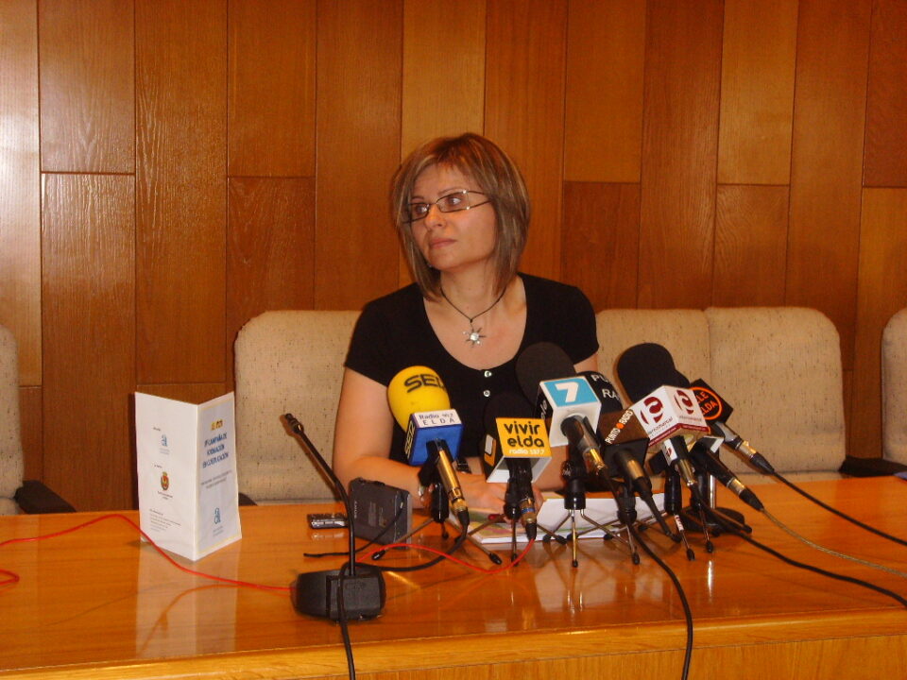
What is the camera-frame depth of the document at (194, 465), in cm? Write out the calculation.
Edges: (185, 402), (191, 561)
Actual size across the view ≈ 21.6 cm
Apparent size = √((191 − 185)² + (561 − 402)²) = 159 px
Focal length ≈ 1570 px
Distance from the camera = focal length × actual size ÷ apparent size = 1570 × 21.6 ÷ 159 = 213.3 cm
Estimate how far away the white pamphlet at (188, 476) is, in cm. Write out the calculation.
Edges: (184, 401), (193, 561)
Actual size across the view ≈ 21.8 cm
Apparent size = √((193 − 184)² + (561 − 401)²) = 160 px
Distance from the camera = focal length × actual size ÷ apparent size = 1570 × 21.8 ÷ 160 = 213.9 cm
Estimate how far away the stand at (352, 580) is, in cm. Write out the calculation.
Edges: (292, 415), (304, 616)
Actual size across the view ≈ 24.9 cm
Apparent size = √((304 − 292)² + (616 − 415)²) = 201 px
Distance from the camera = focal length × actual size ÷ apparent size = 1570 × 24.9 ÷ 201 = 194.5 cm
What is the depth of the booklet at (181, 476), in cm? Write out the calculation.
Edges: (184, 401), (190, 560)
Actual size across the view ≈ 21.7 cm
Apparent size = √((190 − 184)² + (560 − 401)²) = 159 px
Distance from the camera = focal length × actual size ÷ apparent size = 1570 × 21.7 ÷ 159 = 214.3 cm
